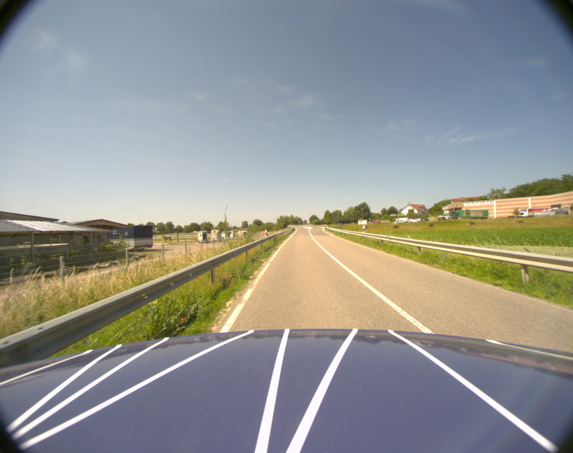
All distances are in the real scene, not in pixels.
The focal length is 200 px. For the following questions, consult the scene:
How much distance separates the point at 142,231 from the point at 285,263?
27920 mm

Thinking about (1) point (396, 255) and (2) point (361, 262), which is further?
(1) point (396, 255)

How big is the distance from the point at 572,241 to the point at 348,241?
24560 mm

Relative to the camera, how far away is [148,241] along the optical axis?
28.9m

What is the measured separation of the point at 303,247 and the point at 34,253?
1797 centimetres

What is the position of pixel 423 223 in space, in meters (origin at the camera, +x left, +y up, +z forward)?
(-45.75, 1.67, 67.61)

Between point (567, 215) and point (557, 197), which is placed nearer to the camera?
point (567, 215)

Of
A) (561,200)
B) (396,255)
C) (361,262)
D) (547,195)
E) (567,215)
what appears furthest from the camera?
(547,195)

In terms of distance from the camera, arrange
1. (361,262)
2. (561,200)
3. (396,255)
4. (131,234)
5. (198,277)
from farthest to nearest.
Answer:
(561,200) → (131,234) → (396,255) → (361,262) → (198,277)

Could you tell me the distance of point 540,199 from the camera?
64908mm

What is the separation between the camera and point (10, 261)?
1242cm

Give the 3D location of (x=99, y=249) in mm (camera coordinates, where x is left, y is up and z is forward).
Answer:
(17678, -1912, 18899)

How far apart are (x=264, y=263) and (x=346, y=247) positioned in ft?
23.3

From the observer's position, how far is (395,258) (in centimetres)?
972

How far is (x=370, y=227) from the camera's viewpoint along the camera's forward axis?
74259mm

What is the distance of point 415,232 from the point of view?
5375cm

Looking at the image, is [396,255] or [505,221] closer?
[396,255]

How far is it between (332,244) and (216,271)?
12028 mm

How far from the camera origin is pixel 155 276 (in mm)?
7365

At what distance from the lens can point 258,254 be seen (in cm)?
1059

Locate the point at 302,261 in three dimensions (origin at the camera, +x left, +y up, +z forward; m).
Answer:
(-0.69, -1.51, 9.23)

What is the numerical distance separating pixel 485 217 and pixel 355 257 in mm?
77280

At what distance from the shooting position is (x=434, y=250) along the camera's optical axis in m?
7.71
